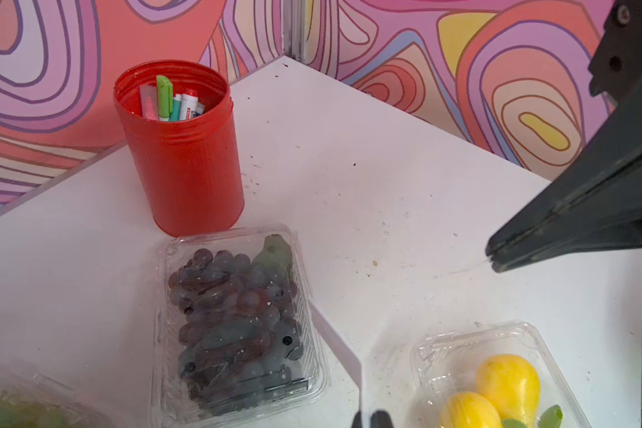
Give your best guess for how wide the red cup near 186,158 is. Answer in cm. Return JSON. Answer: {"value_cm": 10.1}
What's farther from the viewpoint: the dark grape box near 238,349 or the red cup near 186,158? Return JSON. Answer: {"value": "red cup"}
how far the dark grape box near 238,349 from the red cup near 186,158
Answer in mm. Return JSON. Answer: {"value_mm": 187}
